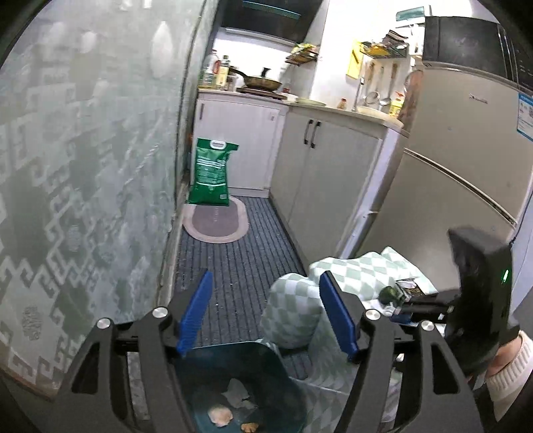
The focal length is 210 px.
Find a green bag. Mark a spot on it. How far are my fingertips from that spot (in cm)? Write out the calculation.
Where the fingertips would meet: at (264, 274), depth ~ 13.1 cm
Green bag: at (210, 188), depth ~ 124.7 cm
Forward = object depth - fingertip depth = 124.7 - 13.1 = 111.6 cm
Right of the fingertips ~ -34.3 cm
Down from the fingertips ~ -23.7 cm
Total distance = sqrt(forward**2 + right**2 + down**2) = sqrt(111.6**2 + (-34.3)**2 + (-23.7)**2) = 119.1 cm
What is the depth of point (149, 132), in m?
0.390
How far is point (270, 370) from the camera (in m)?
0.350
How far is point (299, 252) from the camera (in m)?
1.015
